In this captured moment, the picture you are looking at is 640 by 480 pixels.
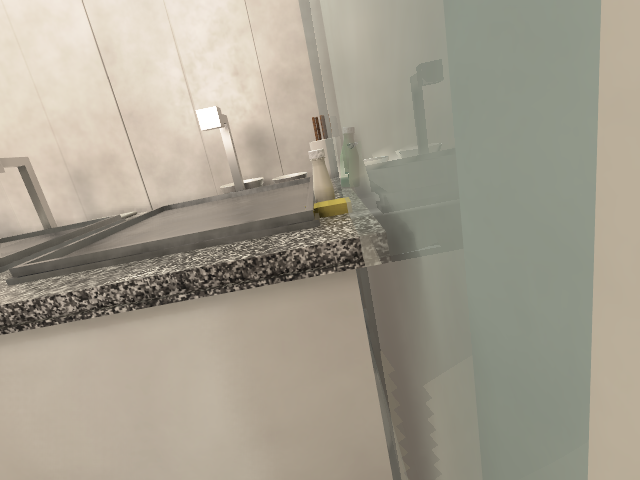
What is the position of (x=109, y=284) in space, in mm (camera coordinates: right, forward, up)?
(-323, 524, -68)

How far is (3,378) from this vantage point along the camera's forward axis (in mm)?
660

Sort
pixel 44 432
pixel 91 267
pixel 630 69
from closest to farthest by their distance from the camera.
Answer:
pixel 630 69, pixel 91 267, pixel 44 432

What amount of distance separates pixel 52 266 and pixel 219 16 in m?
1.130

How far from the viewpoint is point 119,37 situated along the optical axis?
4.348 feet

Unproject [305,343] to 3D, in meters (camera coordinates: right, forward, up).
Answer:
(-0.028, 0.648, -0.196)

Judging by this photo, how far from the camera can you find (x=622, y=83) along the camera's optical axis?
0.426 ft

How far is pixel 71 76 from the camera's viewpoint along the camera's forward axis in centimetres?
136.1

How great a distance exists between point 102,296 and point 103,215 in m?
1.182

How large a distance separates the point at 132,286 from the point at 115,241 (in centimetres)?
37.1

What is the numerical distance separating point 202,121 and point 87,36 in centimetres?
72.6

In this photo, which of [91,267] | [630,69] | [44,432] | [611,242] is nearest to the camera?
[630,69]

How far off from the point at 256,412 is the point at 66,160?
139.3cm

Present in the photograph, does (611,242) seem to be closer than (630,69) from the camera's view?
No

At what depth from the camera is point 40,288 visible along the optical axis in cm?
58.2

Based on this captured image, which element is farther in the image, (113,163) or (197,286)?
(113,163)

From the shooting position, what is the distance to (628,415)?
15.8 cm

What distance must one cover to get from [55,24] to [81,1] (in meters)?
0.137

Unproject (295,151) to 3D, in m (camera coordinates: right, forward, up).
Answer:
(-0.104, 1.451, 0.376)

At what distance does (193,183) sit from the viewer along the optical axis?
1482 mm

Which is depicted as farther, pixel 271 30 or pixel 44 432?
pixel 271 30

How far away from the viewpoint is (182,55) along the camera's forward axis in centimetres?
134.5

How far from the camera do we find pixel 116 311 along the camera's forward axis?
526 mm
